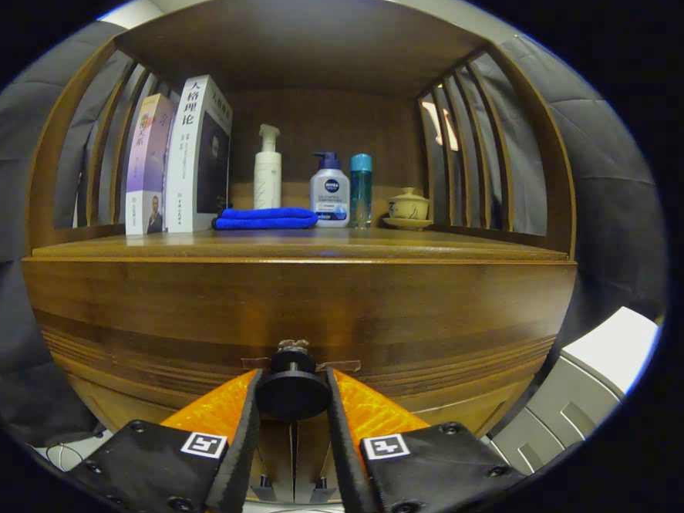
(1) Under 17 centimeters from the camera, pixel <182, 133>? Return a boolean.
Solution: False
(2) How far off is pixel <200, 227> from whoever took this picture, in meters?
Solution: ~0.282 meters
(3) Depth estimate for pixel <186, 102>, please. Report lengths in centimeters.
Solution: ~22.2 centimeters
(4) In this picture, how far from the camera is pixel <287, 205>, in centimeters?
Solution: ~47.2 centimeters
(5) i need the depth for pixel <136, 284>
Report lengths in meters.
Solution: ~0.116 meters
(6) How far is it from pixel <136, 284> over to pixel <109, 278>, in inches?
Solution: ~1.0 inches
